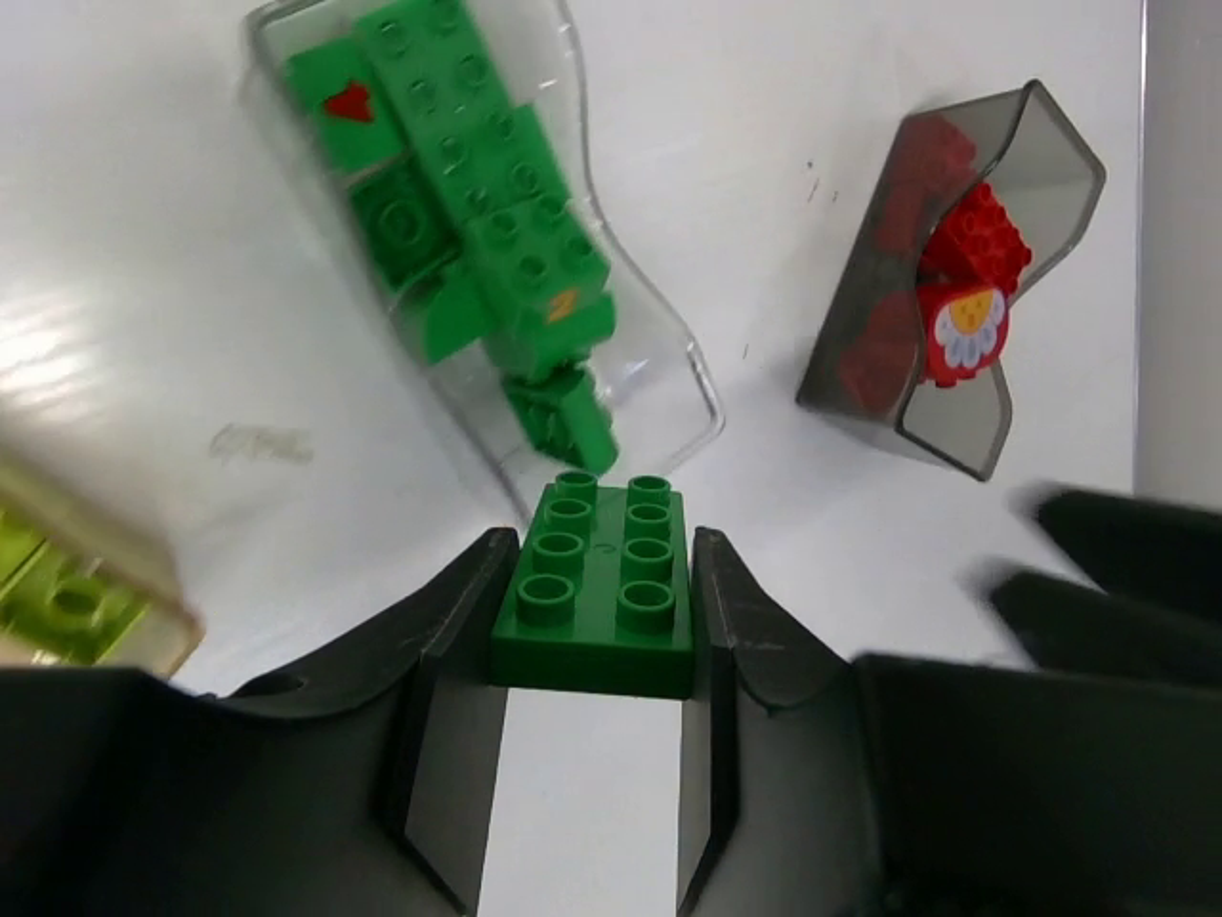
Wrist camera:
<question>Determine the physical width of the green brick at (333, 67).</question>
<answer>Approx. 2.0 cm.</answer>
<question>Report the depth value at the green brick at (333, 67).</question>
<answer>Approx. 19.8 cm.</answer>
